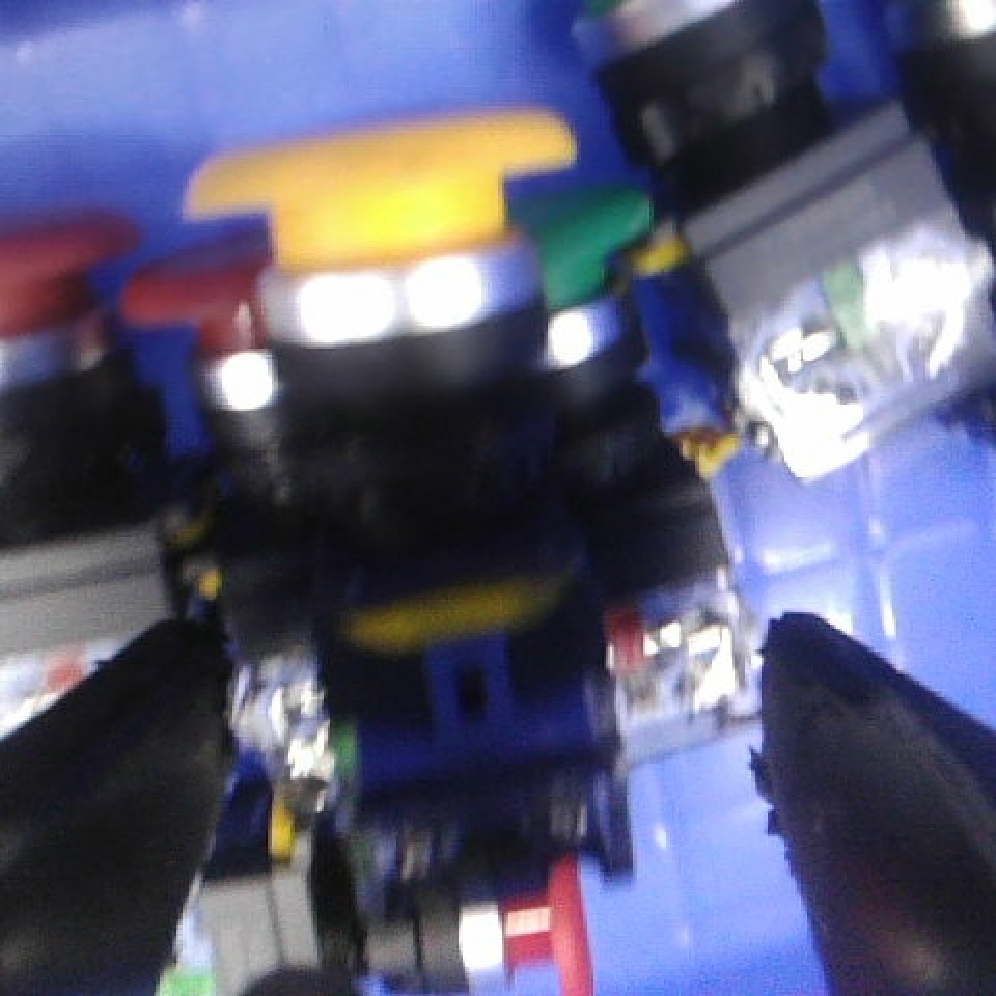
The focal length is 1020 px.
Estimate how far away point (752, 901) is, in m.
0.184
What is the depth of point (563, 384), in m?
0.127
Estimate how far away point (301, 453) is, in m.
0.106
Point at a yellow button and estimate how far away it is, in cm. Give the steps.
Pixel: (395, 191)
Endpoints: (373, 127), (394, 263)
Apparent span = √((394 - 373)² + (263 - 127)²) = 138 px
True span ≈ 1.3 cm
Distance from the camera = focal length × true span / apparent span = 1020 × 1.3 / 138 = 9.6 cm
